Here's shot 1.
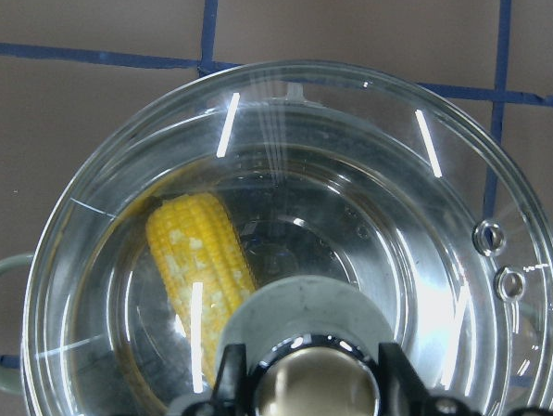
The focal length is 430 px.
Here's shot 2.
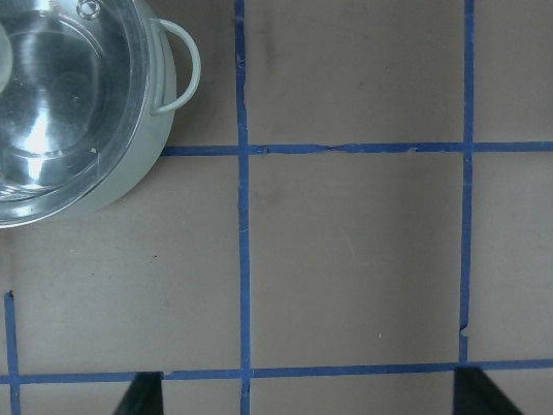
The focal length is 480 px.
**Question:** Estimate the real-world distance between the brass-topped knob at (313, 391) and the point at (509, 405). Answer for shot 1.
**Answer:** 13.0 cm.

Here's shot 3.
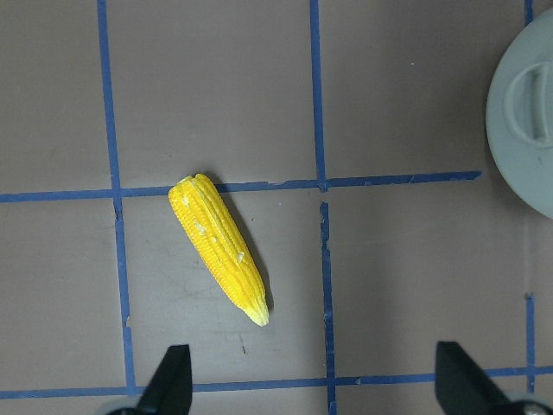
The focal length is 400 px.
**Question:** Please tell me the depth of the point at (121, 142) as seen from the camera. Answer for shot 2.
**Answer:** 35.9 cm.

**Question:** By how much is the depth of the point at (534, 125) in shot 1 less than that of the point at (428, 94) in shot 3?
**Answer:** 10.1 cm.

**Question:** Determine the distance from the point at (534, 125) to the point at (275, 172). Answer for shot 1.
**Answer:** 24.0 cm.

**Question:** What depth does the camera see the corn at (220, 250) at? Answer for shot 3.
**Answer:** 42.4 cm.

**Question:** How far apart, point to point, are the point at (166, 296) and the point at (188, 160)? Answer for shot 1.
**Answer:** 8.4 cm.

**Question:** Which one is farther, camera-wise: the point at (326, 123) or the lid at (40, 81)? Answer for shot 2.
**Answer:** The point at (326, 123).

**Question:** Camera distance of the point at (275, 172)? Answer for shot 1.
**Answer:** 25.5 cm.

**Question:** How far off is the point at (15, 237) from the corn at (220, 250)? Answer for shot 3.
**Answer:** 25.2 cm.

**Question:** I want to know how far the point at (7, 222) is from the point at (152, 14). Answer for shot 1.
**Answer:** 19.2 cm.

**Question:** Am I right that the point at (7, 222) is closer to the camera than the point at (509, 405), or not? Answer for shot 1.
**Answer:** No.

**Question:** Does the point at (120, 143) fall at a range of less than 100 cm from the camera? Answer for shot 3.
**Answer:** Yes.

